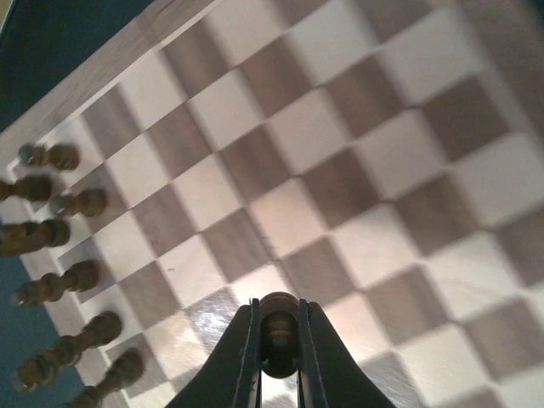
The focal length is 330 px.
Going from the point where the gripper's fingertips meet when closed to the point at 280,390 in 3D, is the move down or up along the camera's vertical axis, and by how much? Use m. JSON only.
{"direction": "down", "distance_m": 0.060}

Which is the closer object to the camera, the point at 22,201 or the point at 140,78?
the point at 140,78

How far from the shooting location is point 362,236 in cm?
15.2

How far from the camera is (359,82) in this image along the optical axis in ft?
0.488

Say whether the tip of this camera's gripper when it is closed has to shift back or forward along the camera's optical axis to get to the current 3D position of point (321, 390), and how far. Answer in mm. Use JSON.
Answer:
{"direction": "back", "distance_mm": 43}

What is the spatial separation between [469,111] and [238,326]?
13.0 cm

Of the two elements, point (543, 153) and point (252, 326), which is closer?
point (252, 326)

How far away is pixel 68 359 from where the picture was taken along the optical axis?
156 millimetres

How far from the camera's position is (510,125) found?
13.6 cm

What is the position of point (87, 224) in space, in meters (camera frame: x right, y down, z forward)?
(-0.103, 0.011, 0.188)

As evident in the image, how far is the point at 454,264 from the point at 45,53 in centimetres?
27.0

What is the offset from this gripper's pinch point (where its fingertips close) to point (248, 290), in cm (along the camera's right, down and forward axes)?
(-1.3, 0.9, 7.1)

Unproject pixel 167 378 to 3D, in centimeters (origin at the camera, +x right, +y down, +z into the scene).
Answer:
(-5.6, 9.6, 18.2)

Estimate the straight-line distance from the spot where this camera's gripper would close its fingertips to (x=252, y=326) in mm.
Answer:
23

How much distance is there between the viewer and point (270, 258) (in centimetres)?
16.3

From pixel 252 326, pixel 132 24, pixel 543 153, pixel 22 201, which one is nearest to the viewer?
pixel 252 326

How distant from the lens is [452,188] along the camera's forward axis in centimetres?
14.2

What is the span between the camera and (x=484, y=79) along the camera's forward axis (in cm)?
13.7

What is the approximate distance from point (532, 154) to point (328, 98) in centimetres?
8.7

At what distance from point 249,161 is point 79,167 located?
0.329 ft

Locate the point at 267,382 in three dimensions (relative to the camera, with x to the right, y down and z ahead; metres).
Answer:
(-0.001, 0.090, 0.168)

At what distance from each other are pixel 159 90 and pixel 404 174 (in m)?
0.127

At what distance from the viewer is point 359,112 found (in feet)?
0.490

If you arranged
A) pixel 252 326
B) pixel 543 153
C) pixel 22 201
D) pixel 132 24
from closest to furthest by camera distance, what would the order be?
pixel 252 326
pixel 543 153
pixel 132 24
pixel 22 201

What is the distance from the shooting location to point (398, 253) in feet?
0.489

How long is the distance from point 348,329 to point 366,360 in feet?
0.055
